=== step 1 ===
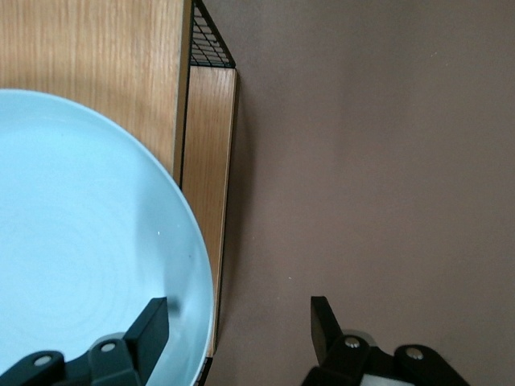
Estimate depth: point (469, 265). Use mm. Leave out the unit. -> 308
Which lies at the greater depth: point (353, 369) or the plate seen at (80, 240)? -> plate seen at (80, 240)
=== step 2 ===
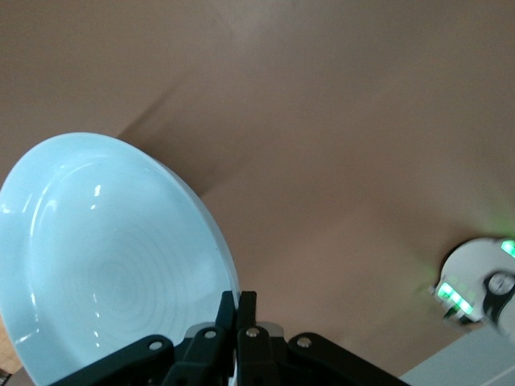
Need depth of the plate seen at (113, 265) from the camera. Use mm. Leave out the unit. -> 181
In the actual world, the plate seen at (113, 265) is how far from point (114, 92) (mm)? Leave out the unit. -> 411
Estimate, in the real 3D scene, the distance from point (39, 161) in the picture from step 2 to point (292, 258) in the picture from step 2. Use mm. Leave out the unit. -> 541
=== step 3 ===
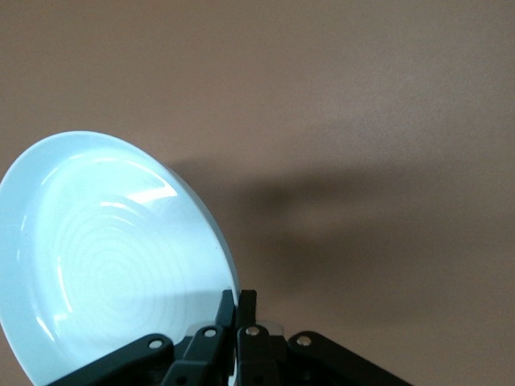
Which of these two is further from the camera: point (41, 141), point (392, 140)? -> point (392, 140)
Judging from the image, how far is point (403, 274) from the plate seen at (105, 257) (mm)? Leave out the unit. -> 246
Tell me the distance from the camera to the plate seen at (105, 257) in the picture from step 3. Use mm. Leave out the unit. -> 184
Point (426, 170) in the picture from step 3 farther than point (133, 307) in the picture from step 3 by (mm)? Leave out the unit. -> 81
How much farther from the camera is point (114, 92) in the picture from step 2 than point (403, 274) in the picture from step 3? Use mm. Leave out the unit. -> 221
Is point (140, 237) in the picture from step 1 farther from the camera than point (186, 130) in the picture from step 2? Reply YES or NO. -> NO
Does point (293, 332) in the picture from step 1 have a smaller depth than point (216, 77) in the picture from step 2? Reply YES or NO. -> YES
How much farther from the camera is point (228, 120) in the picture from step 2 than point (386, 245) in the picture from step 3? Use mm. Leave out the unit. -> 253
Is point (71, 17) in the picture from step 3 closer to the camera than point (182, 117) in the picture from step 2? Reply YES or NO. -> YES
